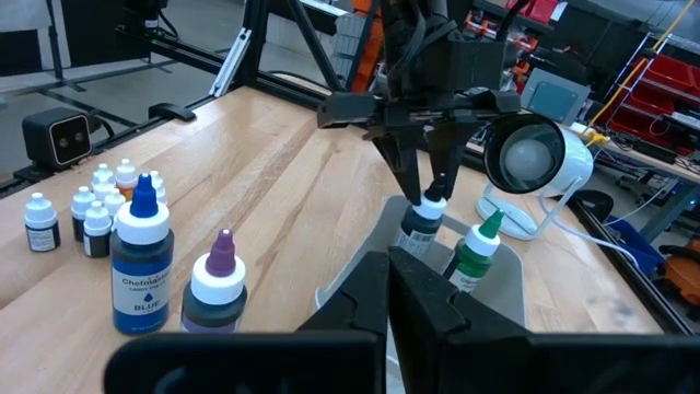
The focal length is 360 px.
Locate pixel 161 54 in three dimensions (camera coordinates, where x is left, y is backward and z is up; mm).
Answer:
(400, -743, 306)

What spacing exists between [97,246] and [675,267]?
9.929 ft

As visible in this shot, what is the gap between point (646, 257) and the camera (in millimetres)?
2218

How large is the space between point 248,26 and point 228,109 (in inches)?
7.27

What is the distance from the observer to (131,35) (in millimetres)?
721

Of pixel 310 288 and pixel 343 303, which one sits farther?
pixel 310 288

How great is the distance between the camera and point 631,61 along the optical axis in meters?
3.483

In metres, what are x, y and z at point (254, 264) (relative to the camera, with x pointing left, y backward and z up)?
(0.090, -0.330, -0.060)

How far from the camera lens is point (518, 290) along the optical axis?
11.27 inches

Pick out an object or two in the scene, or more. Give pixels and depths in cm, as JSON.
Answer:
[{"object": "white cap", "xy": [433, 204], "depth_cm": 31.0}, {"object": "blue bottle", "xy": [142, 268], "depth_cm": 21.1}]

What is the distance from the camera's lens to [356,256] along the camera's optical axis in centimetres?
30.5

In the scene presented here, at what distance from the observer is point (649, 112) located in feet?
11.450

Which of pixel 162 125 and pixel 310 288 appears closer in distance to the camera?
pixel 310 288

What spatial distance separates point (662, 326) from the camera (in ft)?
1.496

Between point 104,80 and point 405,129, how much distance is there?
9.145 feet

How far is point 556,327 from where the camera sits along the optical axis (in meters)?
0.389

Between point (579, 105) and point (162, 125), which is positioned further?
point (579, 105)

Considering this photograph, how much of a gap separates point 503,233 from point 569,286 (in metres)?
0.110
